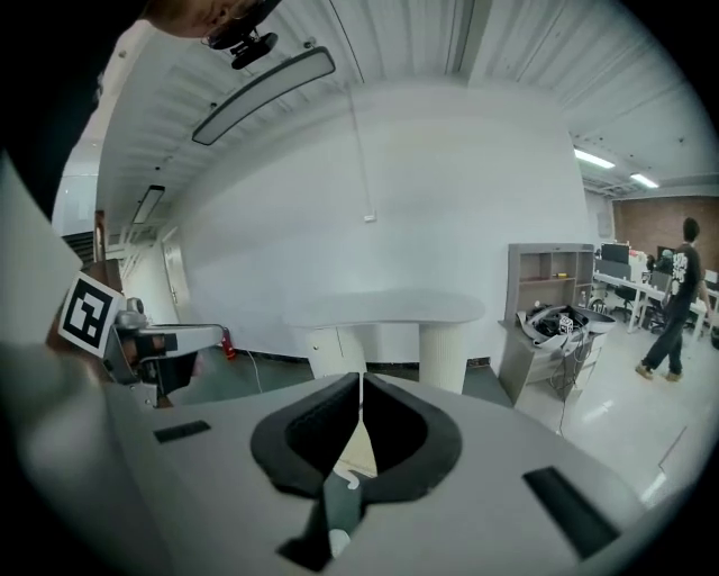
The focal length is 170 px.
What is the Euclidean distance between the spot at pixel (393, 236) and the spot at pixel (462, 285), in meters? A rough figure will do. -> 0.62 m
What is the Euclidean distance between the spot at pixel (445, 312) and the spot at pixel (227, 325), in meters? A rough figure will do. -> 2.54 m
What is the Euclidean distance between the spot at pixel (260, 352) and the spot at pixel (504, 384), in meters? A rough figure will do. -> 2.59 m
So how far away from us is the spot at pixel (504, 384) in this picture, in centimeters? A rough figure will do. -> 104 cm
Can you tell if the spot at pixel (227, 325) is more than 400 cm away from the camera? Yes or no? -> no
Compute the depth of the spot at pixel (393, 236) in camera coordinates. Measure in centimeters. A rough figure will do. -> 120 cm
